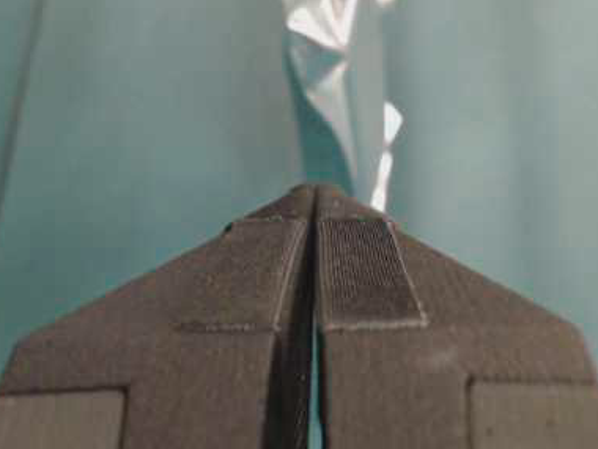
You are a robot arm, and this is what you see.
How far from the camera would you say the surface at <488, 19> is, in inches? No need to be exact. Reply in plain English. The range from the camera to the surface at <488, 19> is 21in.
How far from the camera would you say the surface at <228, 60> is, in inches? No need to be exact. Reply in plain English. The range from the camera to the surface at <228, 60> is 20in.
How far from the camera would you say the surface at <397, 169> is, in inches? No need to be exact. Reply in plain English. The range from the camera to the surface at <397, 169> is 19in.
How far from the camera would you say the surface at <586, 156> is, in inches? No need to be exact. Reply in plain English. The range from the camera to the surface at <586, 156> is 19in.
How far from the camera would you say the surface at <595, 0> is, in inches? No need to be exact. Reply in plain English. The range from the camera to the surface at <595, 0> is 21in.
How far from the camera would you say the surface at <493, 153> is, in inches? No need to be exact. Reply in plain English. The range from the camera to the surface at <493, 153> is 19in.
